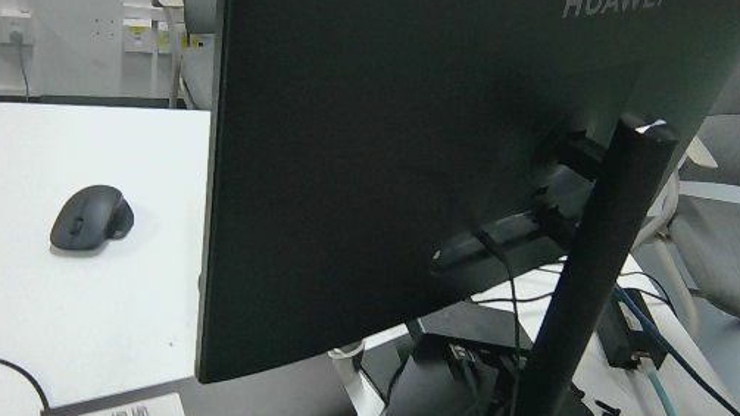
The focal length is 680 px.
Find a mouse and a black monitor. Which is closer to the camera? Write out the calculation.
Mouse: at (97, 215), depth ≈ 75.1 cm
Black monitor: at (421, 58), depth ≈ 37.2 cm
Depths: 37.2 < 75.1
Closer: black monitor
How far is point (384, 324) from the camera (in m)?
0.533
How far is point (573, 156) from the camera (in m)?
0.492
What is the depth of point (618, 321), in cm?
74.2
